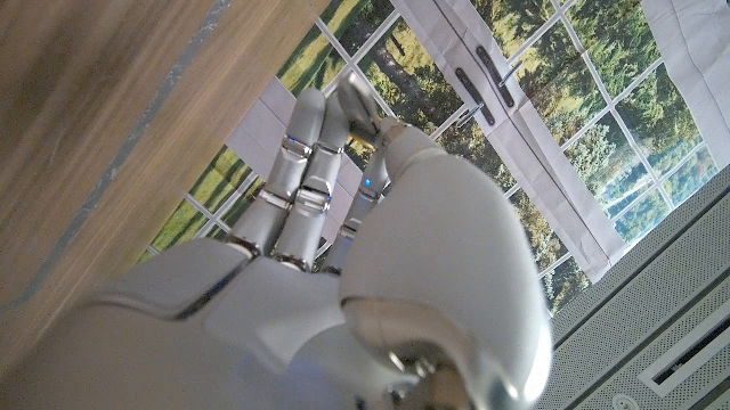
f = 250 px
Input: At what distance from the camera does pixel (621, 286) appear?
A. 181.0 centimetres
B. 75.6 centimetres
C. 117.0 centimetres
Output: C. 117.0 centimetres
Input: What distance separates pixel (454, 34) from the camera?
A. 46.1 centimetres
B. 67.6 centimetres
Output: A. 46.1 centimetres
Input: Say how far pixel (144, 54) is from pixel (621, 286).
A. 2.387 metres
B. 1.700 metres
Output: B. 1.700 metres
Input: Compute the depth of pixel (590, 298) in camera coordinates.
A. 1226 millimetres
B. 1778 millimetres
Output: A. 1226 millimetres
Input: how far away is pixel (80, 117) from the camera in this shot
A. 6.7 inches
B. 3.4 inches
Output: A. 6.7 inches
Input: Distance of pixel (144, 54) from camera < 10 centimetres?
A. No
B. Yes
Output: A. No
